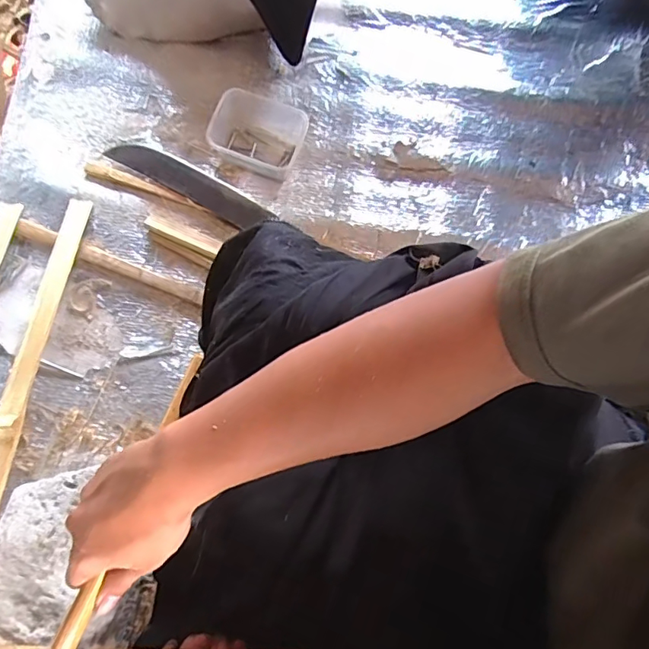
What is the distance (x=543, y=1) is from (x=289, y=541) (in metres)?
0.74

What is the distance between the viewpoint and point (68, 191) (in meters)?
0.61

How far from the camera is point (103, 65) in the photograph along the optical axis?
25.91 inches

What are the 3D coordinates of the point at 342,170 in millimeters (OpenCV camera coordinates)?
(22, -189, 646)

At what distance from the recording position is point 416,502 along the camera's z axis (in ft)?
1.19

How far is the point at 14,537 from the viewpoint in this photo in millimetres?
412

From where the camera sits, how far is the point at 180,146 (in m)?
0.64

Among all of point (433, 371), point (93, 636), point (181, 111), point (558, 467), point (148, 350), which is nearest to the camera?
point (433, 371)

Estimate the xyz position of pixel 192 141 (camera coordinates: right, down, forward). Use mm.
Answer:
(-164, -223, 637)

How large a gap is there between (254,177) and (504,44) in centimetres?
37.5

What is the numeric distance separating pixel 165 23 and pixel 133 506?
0.60 metres

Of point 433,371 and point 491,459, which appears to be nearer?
point 433,371

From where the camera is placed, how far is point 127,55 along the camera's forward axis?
66.5cm

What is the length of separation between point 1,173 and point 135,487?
495 mm

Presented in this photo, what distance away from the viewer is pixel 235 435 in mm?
311

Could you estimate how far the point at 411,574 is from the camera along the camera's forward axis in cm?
37.7

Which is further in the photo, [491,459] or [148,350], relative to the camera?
[148,350]

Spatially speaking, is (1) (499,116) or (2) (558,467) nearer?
(2) (558,467)

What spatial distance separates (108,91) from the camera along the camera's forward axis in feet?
2.13

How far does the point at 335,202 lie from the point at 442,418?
382mm

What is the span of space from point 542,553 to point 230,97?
21.98 inches

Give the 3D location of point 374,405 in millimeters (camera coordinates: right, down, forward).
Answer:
(31, 50, 307)

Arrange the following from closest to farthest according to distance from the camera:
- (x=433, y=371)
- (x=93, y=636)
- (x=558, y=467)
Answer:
(x=433, y=371) → (x=558, y=467) → (x=93, y=636)
